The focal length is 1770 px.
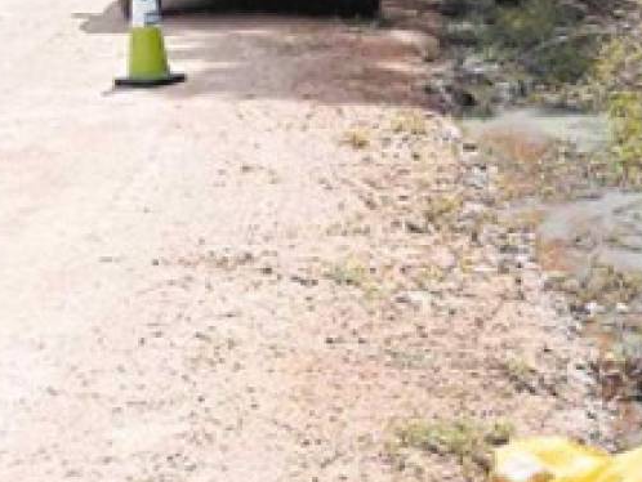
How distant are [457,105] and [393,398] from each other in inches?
210

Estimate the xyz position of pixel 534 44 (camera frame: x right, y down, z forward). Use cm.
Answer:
(149, -137, 1235)

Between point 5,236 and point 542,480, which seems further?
point 5,236

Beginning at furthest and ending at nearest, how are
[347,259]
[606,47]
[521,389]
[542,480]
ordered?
[606,47] > [347,259] > [521,389] > [542,480]

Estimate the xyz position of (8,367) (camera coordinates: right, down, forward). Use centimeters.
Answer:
(-103, 42, 584)

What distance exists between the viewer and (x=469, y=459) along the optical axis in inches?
206

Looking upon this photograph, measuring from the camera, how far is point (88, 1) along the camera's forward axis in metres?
15.2

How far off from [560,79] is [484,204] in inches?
117

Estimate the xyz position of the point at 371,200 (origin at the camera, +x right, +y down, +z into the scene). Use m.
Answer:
(0.24, -0.19, 8.29)

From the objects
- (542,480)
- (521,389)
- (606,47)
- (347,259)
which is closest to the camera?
(542,480)

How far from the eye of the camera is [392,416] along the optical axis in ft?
18.2

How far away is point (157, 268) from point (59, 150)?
7.68 feet

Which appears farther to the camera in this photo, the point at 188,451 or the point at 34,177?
the point at 34,177

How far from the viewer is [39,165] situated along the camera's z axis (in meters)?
8.79

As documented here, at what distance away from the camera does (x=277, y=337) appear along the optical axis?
20.4ft

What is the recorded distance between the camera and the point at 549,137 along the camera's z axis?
986 cm

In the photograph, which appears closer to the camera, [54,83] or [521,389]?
[521,389]

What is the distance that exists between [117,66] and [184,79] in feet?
2.53

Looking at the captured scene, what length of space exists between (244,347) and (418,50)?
677cm

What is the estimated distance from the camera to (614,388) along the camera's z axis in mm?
5966

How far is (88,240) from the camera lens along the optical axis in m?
7.38

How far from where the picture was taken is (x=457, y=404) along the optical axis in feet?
18.7

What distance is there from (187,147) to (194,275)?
7.75 ft
